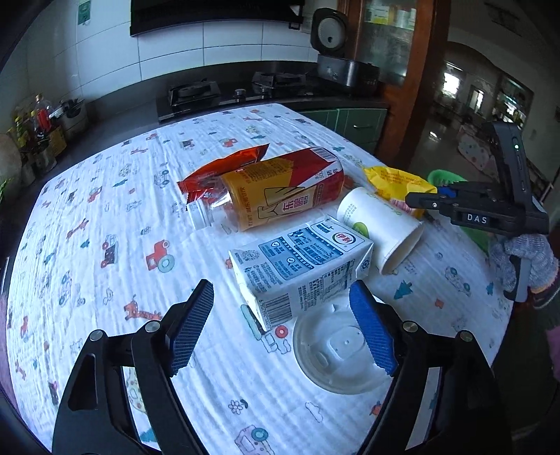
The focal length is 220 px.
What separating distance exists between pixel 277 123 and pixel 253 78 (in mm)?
642

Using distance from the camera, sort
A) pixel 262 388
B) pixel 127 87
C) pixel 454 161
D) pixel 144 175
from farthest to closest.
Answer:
1. pixel 454 161
2. pixel 127 87
3. pixel 144 175
4. pixel 262 388

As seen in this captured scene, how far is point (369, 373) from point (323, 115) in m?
0.88

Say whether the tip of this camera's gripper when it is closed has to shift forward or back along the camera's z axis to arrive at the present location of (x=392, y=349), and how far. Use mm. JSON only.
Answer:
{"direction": "back", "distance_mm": 67}

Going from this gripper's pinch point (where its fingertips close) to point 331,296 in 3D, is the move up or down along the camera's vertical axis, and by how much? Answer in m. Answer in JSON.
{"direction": "down", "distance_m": 0.022}

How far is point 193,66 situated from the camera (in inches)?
31.21

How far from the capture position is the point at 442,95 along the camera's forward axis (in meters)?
3.54

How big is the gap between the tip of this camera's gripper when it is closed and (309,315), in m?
0.06

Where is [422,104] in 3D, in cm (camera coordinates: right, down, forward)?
(79.0, -67.9, 87.6)

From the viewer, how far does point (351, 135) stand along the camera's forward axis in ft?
3.15

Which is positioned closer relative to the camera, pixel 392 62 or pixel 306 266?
pixel 306 266

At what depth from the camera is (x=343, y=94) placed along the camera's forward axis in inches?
34.39

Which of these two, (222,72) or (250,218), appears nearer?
(250,218)

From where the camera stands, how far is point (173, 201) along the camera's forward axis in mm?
273

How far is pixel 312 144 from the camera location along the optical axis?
1.339ft

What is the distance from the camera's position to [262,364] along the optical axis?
149mm

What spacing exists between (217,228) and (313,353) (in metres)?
0.17

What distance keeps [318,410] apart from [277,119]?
0.56 metres

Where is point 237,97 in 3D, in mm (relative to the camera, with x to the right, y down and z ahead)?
(-167, -481, 692)

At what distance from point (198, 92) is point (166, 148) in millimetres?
484

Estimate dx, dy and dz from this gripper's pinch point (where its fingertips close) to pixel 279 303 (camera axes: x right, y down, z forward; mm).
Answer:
(-1, 18, 10)

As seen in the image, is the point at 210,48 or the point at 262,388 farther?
the point at 210,48

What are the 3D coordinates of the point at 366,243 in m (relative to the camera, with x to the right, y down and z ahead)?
(0.069, 0.014, 0.167)

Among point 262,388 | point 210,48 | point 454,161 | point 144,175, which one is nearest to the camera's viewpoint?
point 262,388

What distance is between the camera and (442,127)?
143.17 inches

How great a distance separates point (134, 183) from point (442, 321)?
47.9cm

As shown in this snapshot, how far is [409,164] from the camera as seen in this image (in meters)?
1.26
